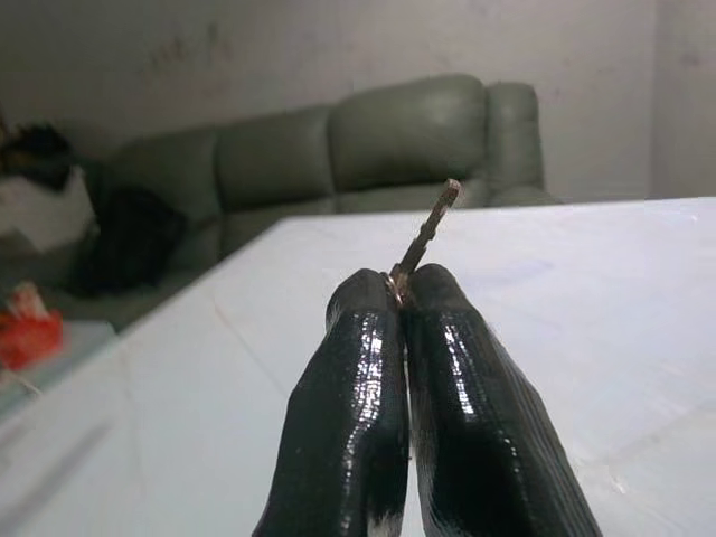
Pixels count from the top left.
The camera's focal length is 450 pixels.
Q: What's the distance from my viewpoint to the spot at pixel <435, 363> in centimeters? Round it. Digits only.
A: 7
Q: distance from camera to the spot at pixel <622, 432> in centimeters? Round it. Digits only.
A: 26
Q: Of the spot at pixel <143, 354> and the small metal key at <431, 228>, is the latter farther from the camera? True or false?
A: False.
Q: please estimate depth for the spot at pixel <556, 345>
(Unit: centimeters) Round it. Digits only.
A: 35
